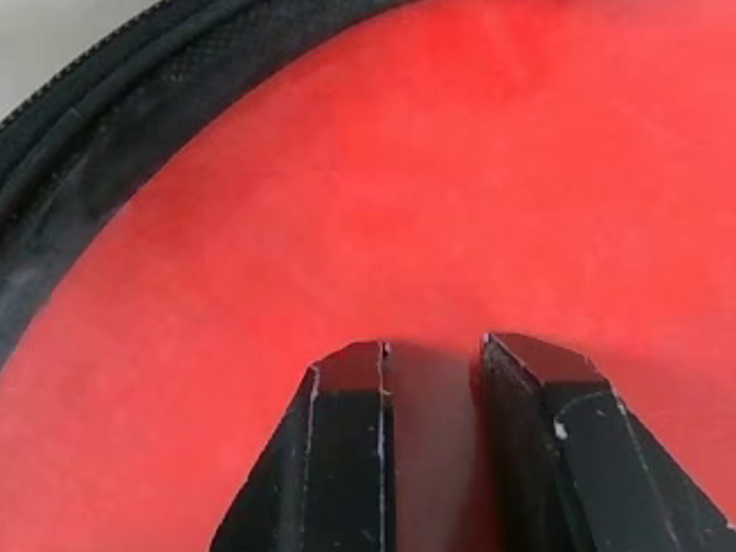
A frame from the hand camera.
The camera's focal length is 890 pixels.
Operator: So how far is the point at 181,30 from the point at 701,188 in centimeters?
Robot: 6.8 centimetres
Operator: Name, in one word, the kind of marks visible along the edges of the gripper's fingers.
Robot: Scuffs
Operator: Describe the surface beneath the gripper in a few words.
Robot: A smooth red surface with a curved black border
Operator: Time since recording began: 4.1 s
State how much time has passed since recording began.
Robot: 4.1 seconds have passed since recording began.
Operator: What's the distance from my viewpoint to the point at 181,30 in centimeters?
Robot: 10.9 centimetres
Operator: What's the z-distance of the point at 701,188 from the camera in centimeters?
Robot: 11.4 centimetres
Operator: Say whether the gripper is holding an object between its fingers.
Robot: No, there is nothing held between the gripper's fingers.
